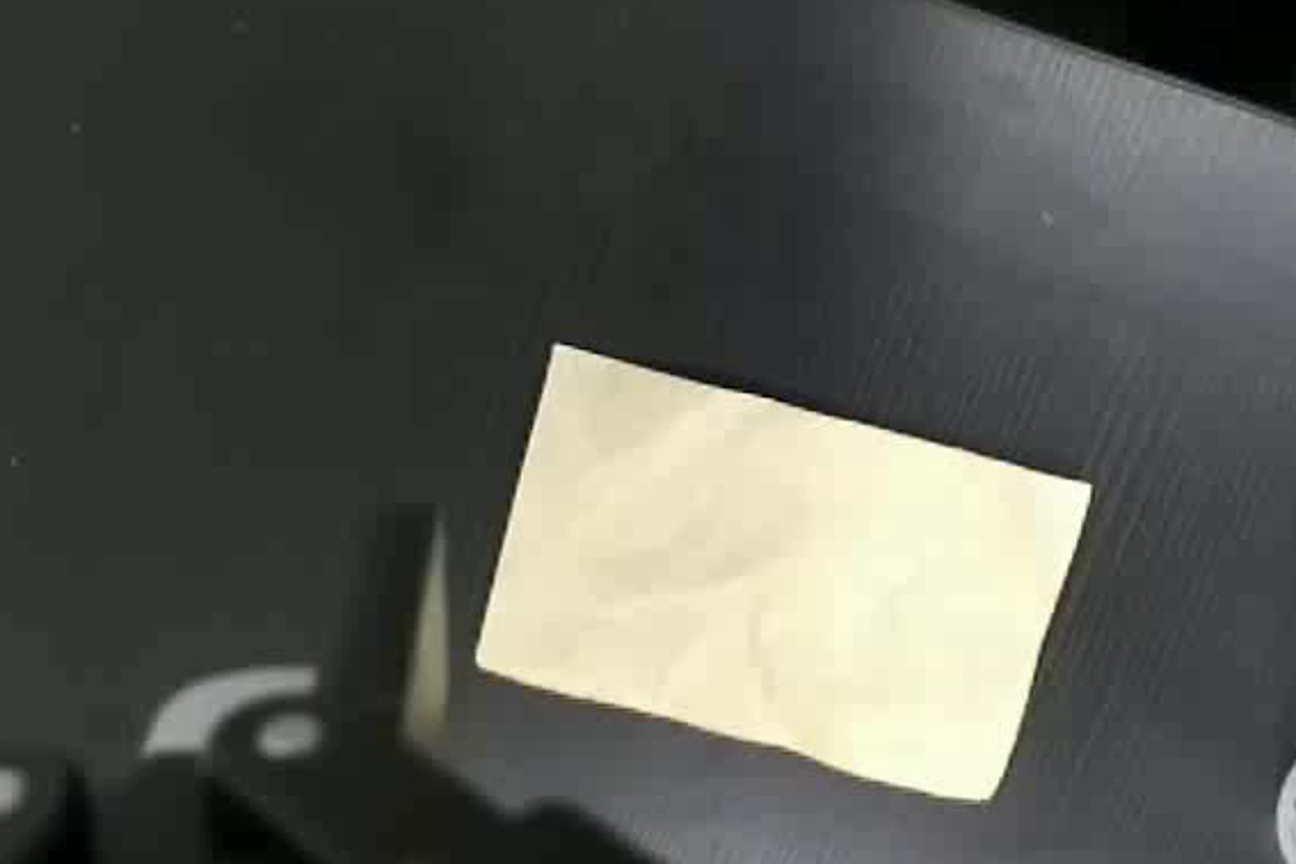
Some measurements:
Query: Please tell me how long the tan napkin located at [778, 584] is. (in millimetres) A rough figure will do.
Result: 166
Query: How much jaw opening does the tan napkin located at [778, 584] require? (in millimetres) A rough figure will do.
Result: 105
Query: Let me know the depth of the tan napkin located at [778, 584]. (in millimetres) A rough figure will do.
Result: 515
